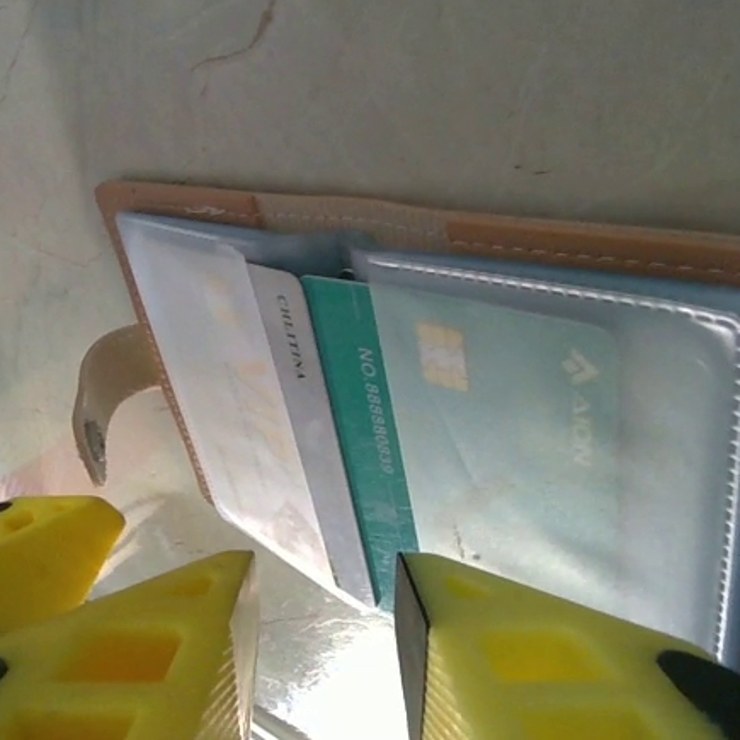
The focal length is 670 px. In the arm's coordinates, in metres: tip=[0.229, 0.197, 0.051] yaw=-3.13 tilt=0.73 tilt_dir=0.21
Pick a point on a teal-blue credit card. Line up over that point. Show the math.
Teal-blue credit card: at (342, 310)
Where the gripper would land: (449, 462)
Error right in the picture: about -0.023 m
Error up in the picture: about 0.021 m
Picture right, in the arm's axes = (cos(yaw), sin(yaw)) = (cos(-3.13), sin(-3.13)) = (-1.000, -0.012)
Picture up, in the arm's axes = (-sin(yaw), cos(yaw)) = (0.012, -1.000)
Move = error right * picture right + error up * picture up = -0.023 * (-1.000, -0.012) + 0.021 * (0.012, -1.000) = (0.023, -0.021) m
New position = tip + move = (0.229, 0.197) + (0.023, -0.021) = (0.252, 0.176) m
Length of the move = sqrt(0.023^2 + (-0.021)^2) = 0.031 m
Already lined up (within 0.02 m)? 0.031 >= 0.02, so no
